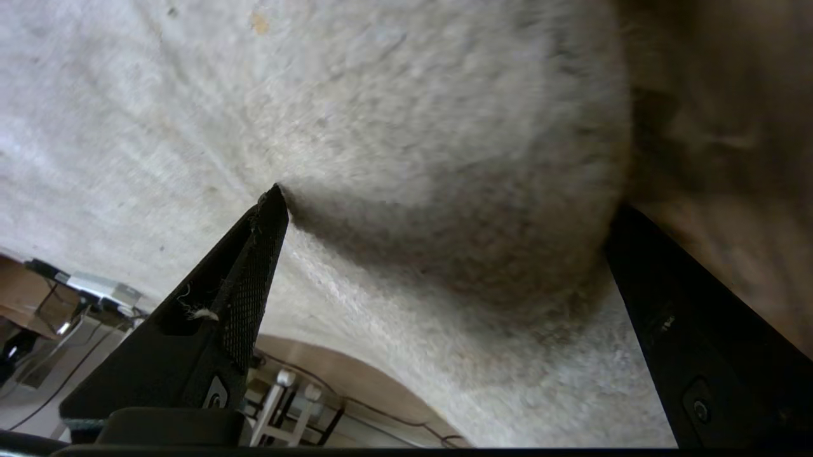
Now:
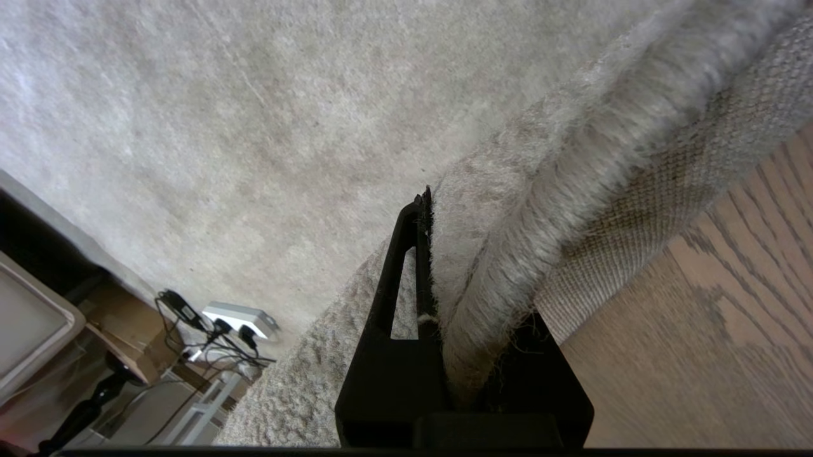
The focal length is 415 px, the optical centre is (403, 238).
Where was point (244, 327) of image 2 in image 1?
[105, 299]
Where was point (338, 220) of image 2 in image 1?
[102, 230]
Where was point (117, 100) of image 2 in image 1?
out of view
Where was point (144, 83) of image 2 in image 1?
out of view
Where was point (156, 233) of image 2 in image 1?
out of view
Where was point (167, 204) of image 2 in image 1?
out of view
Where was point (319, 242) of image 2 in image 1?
[106, 243]
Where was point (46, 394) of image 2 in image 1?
out of view
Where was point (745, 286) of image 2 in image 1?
hidden
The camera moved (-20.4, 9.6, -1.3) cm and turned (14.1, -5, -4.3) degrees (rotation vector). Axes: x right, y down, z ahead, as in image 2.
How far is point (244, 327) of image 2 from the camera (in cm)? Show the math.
Same point in image 1: (105, 299)
Lens distortion: small
Corrected for the turn = (105, 299) rotated by (-14.1, 5, 4.3) degrees = (134, 380)
Parallax in x = 134 - 244 = -110 px
Pixels from centre = 134 - 403 = -269 px
Depth = (focal length * move right - pixels from centre * move ahead) / parallax = (415 * (-20.4) - (-269) * (-1.3)) / (-110) = (-8466 - 349.7) / (-110) = -8815.7 / (-110) = 80.1 cm
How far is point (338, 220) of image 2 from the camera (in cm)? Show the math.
Same point in image 1: (102, 230)
Lens distortion: small
Corrected for the turn = (102, 230) rotated by (-14.1, 5, 4.3) degrees = (147, 310)
Parallax in x = 147 - 338 = -191 px
Pixels from centre = 147 - 403 = -256 px
Depth = (focal length * move right - pixels from centre * move ahead) / parallax = (415 * (-20.4) - (-256) * (-1.3)) / (-191) = (-8466 - 332.8) / (-191) = -8798.8 / (-191) = 46.1 cm
